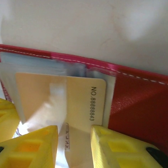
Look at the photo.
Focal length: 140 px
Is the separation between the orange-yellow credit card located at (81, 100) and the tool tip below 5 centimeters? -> yes
